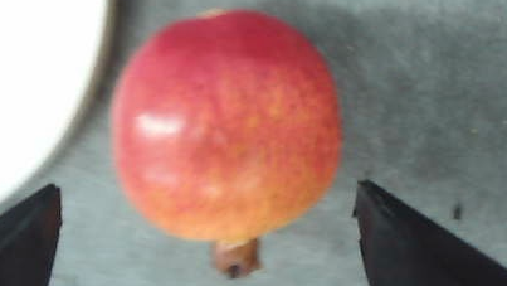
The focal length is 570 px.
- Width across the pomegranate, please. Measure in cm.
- Maybe 7.3 cm.
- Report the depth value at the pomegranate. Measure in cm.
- The depth is 16.0 cm.
